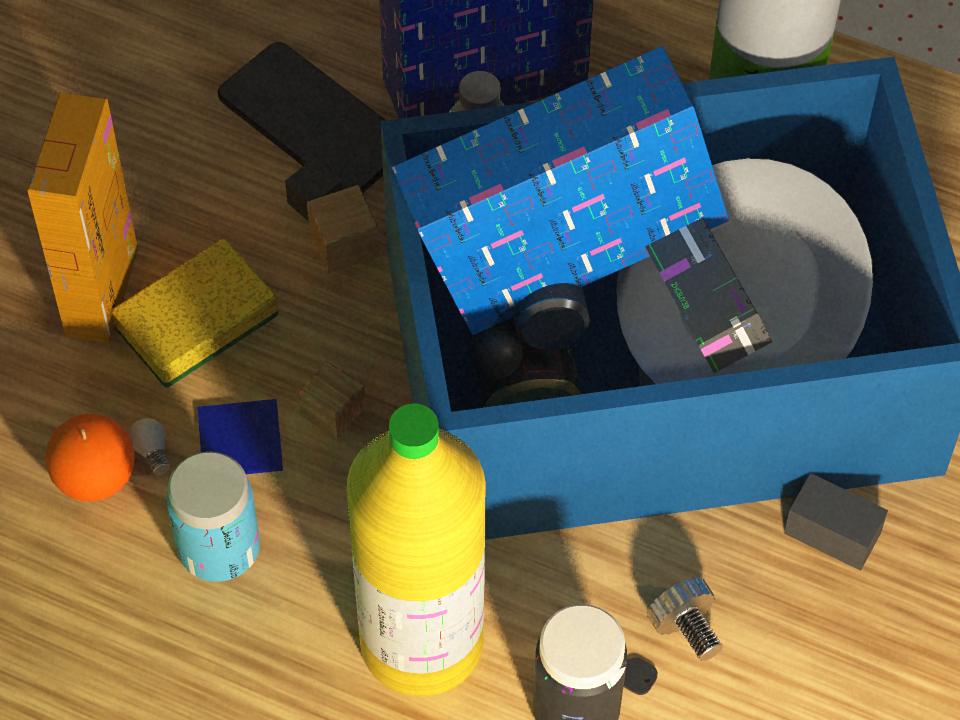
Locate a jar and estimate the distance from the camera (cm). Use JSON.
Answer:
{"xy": [213, 516], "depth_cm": 174.8}

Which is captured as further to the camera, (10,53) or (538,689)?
(10,53)

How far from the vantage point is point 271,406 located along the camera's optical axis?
1.899 m

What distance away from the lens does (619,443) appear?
1.753 metres

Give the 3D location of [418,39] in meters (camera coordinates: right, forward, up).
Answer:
(-0.047, 1.932, 0.244)

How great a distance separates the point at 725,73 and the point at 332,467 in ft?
1.371

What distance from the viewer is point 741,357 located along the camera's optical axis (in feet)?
5.748

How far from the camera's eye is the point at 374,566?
1.628m

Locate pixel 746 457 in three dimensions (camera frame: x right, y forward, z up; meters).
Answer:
(0.189, 1.801, -0.069)

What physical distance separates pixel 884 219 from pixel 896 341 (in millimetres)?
93

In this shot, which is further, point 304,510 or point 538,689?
point 304,510

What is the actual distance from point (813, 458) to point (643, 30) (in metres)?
0.447

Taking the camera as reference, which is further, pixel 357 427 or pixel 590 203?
pixel 357 427

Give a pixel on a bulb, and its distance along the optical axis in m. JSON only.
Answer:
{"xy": [150, 443], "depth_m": 1.861}

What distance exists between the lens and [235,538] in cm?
177.7

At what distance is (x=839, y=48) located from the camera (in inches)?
81.84

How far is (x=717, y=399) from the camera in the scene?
172.1 cm

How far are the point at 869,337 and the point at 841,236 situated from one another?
0.461 ft

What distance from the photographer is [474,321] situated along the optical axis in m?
1.799
